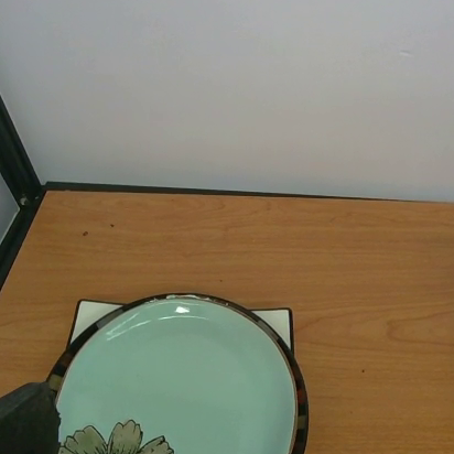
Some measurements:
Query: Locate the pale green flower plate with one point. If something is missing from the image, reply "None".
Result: (x=179, y=393)
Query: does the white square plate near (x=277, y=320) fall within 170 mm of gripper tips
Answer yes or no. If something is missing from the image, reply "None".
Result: no
